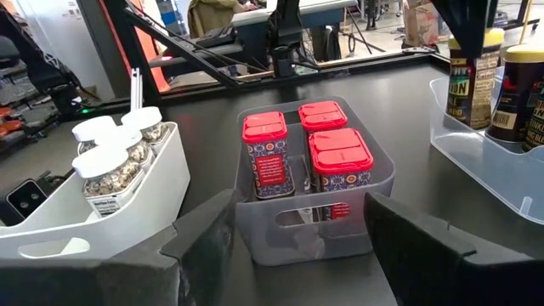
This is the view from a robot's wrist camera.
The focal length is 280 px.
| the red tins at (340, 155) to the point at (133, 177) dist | 19.8 centimetres |
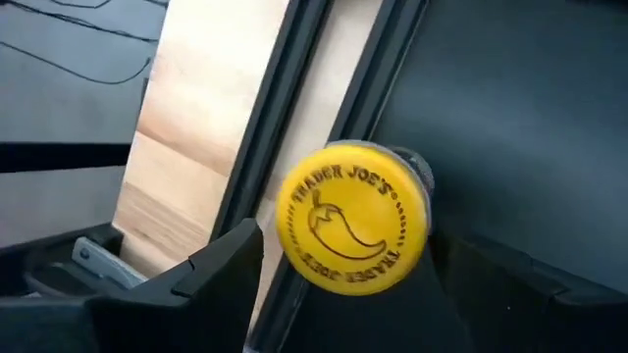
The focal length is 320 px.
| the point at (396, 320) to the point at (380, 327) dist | 1.3 centimetres |
